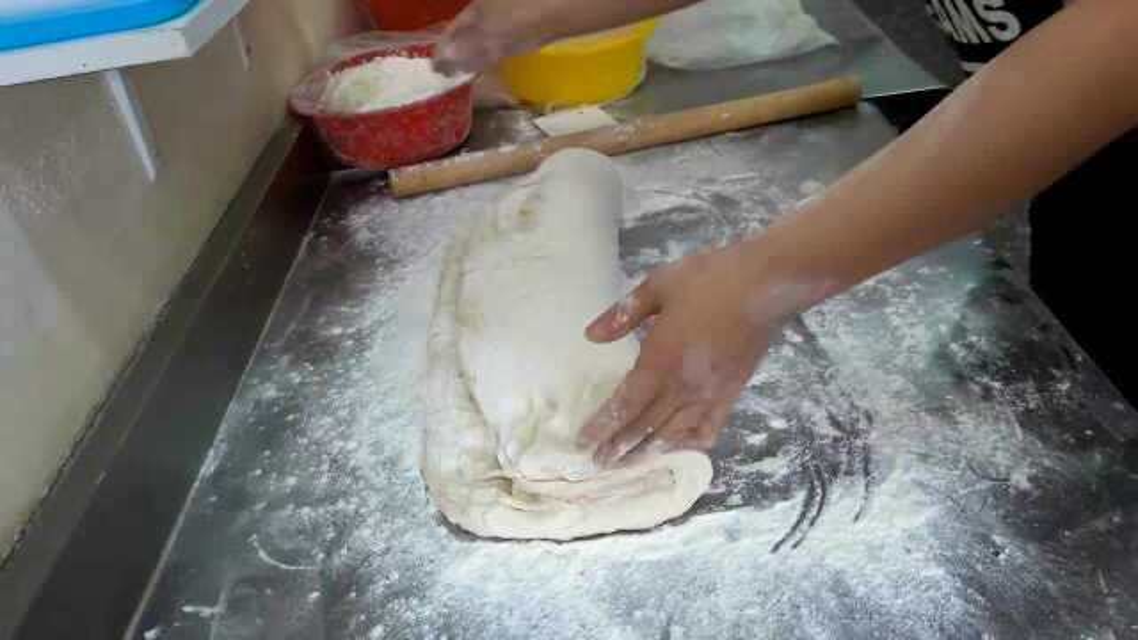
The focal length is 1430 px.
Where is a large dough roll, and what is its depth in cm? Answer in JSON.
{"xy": [539, 370], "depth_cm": 132.3}
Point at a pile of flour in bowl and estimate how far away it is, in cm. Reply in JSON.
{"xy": [384, 84], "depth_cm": 176.5}
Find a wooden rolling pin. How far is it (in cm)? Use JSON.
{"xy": [628, 137], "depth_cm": 170.9}
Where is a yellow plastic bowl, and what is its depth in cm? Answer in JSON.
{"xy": [580, 68], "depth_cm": 183.9}
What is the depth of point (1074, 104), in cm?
103.8
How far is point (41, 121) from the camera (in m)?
1.229
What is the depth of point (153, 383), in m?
1.299
